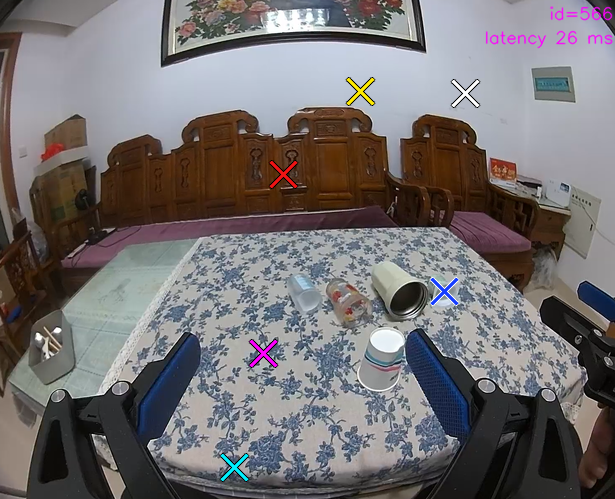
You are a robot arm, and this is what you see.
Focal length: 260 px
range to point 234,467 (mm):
231
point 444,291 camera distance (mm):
504
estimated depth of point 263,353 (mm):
428
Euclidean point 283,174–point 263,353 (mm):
1283
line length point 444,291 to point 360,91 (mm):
1430
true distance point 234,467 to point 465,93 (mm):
2193
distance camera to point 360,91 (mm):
1401
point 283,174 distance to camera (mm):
1531
